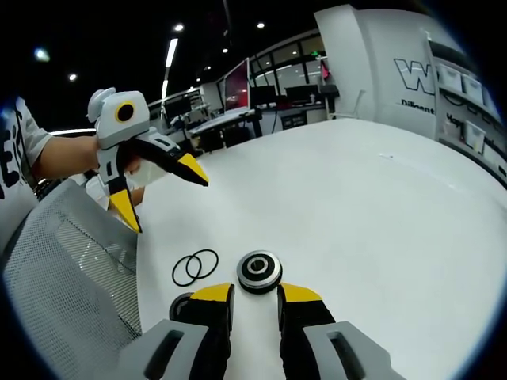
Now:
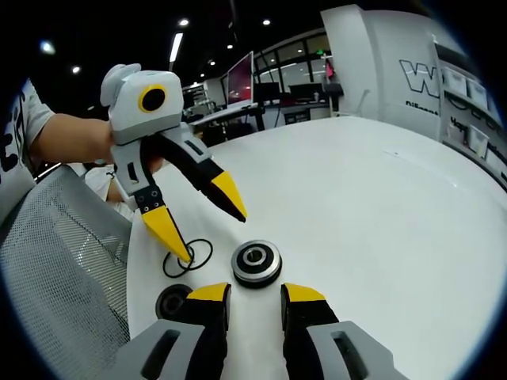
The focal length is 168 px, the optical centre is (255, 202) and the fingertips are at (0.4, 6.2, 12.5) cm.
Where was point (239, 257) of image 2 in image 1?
[244, 266]
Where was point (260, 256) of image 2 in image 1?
[262, 265]
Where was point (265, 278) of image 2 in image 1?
[267, 284]
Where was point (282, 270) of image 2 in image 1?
[282, 277]
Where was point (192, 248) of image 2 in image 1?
[198, 258]
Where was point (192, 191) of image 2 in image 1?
[194, 201]
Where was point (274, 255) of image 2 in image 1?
[275, 264]
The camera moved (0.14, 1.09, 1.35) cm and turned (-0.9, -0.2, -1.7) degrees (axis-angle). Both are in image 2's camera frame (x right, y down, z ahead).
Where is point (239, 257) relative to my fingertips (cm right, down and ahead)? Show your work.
In image 1: (244, 266)
Lens distortion: small
Without the rotation = (244, 266) rotated by (0.9, 0.2, 1.7) degrees = (243, 263)
Disparity in y = 263 - 257 = 6 px, too small to triangulate
Depth ≈ 13.6 cm
Right of the camera ≈ -1.3 cm
Down from the camera ≈ 4.7 cm
From the fingertips = (right, down, depth) - fingertips = (-1.3, 4.7, 13.6) - (0.4, 6.2, 12.5) = (-1.7, -1.5, 1.1) cm
Would closing now pinch that exact spot? maybe
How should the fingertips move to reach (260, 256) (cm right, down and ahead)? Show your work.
In image 1: (262, 265)
Lens distortion: small
Without the rotation = (262, 265) rotated by (0.9, 0.2, 1.7) degrees = (261, 262)
Disparity in y = 262 - 256 = 6 px, too small to triangulate
Depth ≈ 13.3 cm
Right of the camera = (x - centre x) × depth / focal length = (260 - 255) × 13.3 / 168 = 0.4 cm
Down from the camera = (y - centre y) × depth / focal length = (256 - 202) × 13.3 / 168 = 4.3 cm
From the fingertips = (right, down, depth) - fingertips = (0.4, 4.3, 13.3) - (0.4, 6.2, 12.5) = (0.0, -1.9, 0.8) cm
Would closing now pinch that exact spot? maybe
